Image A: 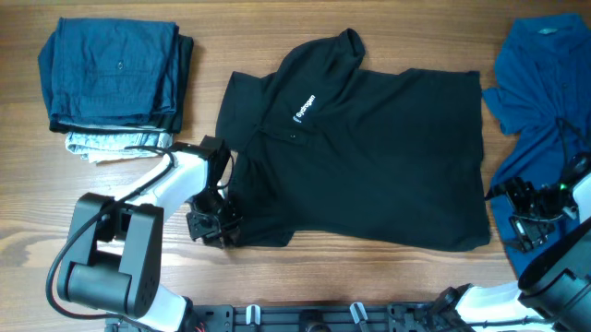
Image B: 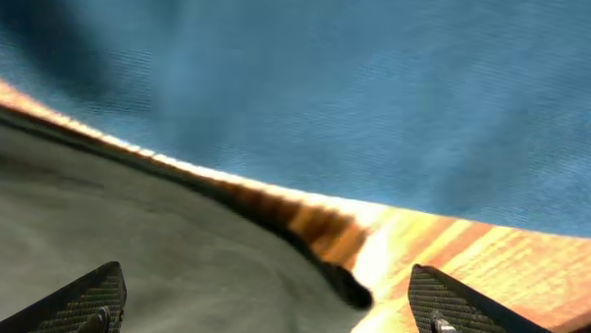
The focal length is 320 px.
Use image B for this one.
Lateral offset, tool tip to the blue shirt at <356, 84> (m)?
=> right 0.023 metres
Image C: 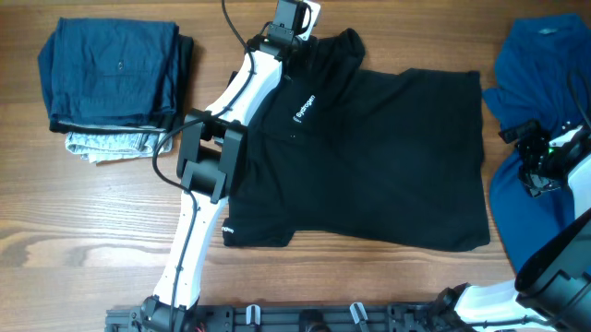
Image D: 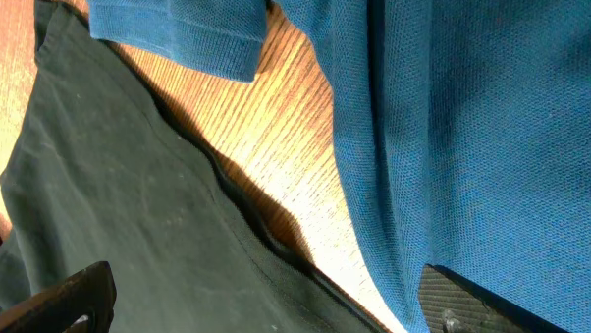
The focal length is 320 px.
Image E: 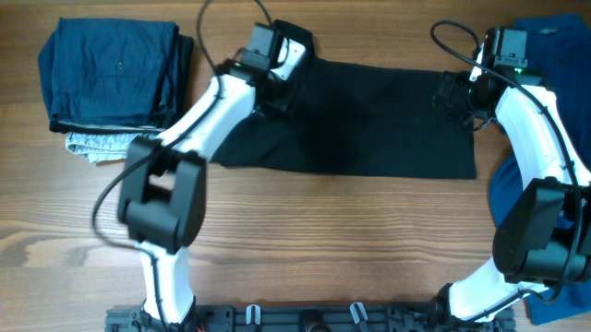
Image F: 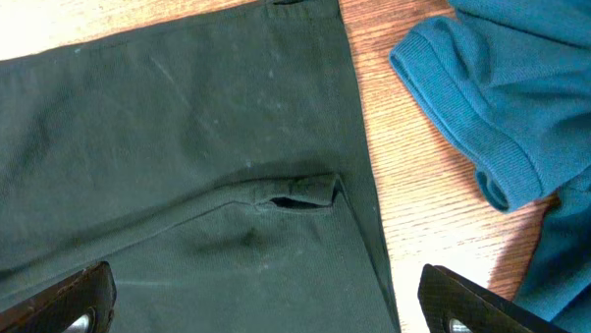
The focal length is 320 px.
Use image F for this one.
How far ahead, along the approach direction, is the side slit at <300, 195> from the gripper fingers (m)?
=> 0.091 metres
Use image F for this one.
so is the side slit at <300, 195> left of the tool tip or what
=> no
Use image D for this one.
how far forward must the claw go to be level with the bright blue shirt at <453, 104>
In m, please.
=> 0.046 metres
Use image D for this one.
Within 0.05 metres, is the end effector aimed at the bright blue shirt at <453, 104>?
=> no
